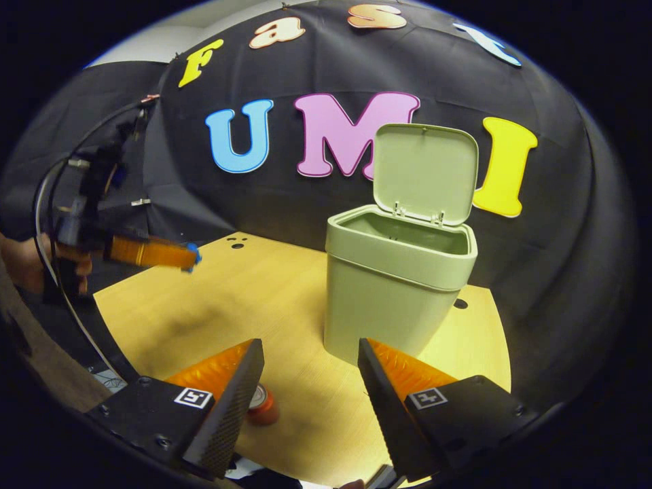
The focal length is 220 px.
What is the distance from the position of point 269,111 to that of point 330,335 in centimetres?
72.5

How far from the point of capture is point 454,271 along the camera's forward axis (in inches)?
7.25

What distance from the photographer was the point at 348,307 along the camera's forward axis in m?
0.287

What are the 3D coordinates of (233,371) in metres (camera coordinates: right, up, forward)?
(-0.048, -0.077, 0.089)

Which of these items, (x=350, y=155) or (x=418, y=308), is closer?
(x=418, y=308)

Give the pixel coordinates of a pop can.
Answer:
[262, 406]

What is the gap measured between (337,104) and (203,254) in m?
0.736

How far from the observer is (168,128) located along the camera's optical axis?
63.1 cm

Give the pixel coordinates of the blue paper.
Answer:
(193,247)

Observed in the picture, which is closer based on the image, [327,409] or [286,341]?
[327,409]

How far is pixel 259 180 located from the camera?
72.2 centimetres

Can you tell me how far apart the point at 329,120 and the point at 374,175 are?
0.278 metres

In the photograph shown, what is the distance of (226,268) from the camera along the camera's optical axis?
2.118ft

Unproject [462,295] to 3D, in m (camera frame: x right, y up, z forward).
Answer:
(0.428, -0.172, 0.563)

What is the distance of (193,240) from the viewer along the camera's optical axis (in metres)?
0.923

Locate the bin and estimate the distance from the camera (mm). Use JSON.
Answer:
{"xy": [396, 285], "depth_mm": 228}

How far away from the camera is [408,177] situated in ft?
1.199

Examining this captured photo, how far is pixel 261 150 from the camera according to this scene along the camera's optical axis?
64.0cm

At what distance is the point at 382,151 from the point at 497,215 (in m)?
0.377

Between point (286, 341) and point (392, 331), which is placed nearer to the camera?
point (392, 331)
